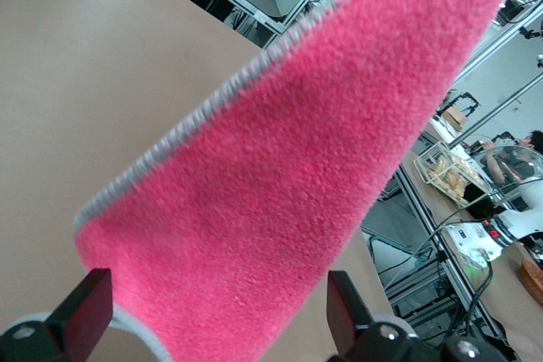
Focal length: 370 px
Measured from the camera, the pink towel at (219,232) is eighteen centimetres away.
